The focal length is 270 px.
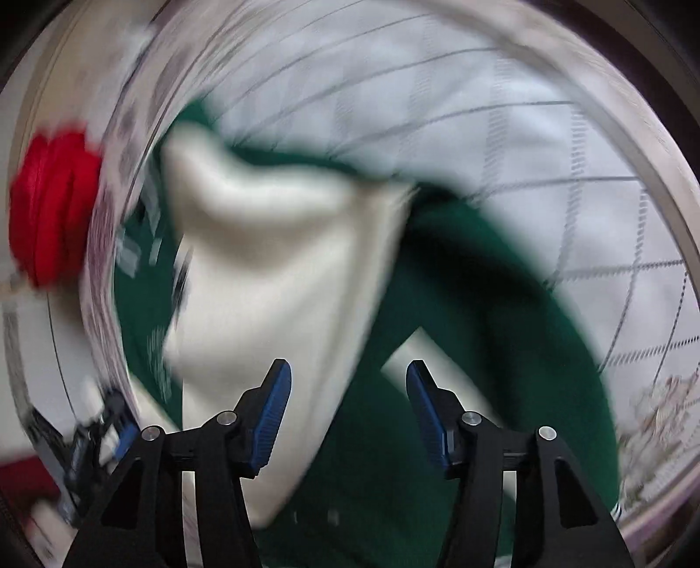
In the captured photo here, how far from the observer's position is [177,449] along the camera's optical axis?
0.057m

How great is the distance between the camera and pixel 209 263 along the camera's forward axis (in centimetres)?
19.0

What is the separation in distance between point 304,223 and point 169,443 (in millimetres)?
132

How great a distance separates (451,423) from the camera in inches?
2.69

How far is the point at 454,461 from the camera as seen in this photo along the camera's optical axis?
58 mm

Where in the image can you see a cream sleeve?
(280, 262)

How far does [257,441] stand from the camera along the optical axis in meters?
0.066

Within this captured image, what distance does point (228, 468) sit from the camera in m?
0.052

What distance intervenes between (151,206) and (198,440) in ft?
1.082

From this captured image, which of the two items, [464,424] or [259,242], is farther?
[259,242]

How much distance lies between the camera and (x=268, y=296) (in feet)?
0.562

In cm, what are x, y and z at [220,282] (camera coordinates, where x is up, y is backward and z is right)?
(0.9, -18.6, -9.4)

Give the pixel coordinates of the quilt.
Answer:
(547, 144)

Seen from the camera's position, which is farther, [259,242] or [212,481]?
[259,242]

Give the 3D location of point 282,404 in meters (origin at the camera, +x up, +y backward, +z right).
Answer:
(-0.040, -0.093, -0.024)

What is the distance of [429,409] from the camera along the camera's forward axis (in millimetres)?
77

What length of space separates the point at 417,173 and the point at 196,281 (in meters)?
0.184

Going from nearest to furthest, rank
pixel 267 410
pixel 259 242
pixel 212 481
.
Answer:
pixel 212 481 < pixel 267 410 < pixel 259 242
